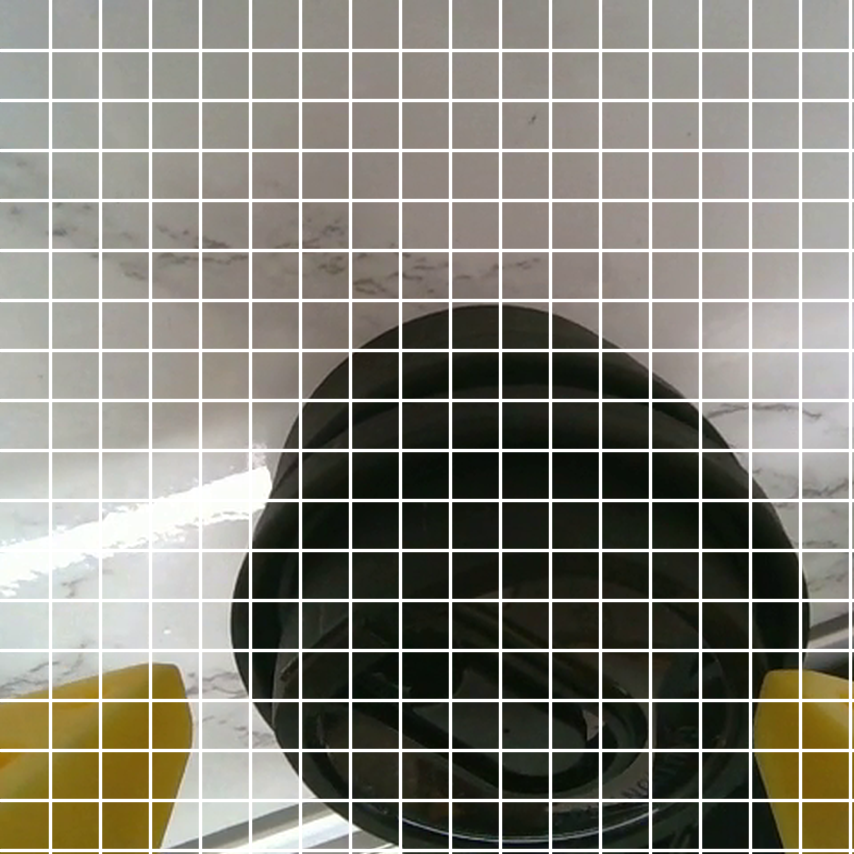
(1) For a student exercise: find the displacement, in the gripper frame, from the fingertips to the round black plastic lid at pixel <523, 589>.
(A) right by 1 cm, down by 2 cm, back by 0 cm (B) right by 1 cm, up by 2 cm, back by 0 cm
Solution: B
